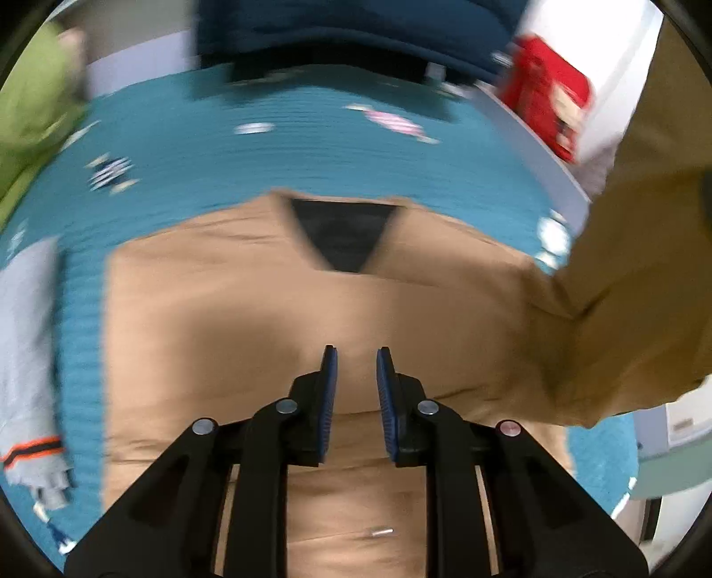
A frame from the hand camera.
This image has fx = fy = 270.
[request] Out of point <153, 137> and point <243, 356>, which is closer in?
[reply] point <243, 356>
[request] how far away is point <321, 431> from the camera in this shot
Give it in centimetres. Roughly is fine.
[reply] 7 cm
[request] In this picture, how far from the camera is point <304, 112>? Give it in centimetres. Roughly is fine.
[reply] 39 cm
[request] How far is point <300, 400> from where the picture was taken? Give it in centimetres. Roughly is fine.
[reply] 8 cm
[request] Distance of point <301, 263> from the lens? Give it in centimetres. Roughly is fine.
[reply] 22 cm
[request] Along the viewing direction, how far away is point <393, 257>? Give it in centimetres. Roughly is fine.
[reply] 25 cm
[request] Give me the direct distance from point <304, 112> to point <393, 257>. Give it in centimetres. Roughly is fine.
[reply] 33 cm
[request] I'd like to know the distance between point <243, 356> and point <300, 400>. Give it in centimetres. Roughly is fine.
[reply] 11 cm
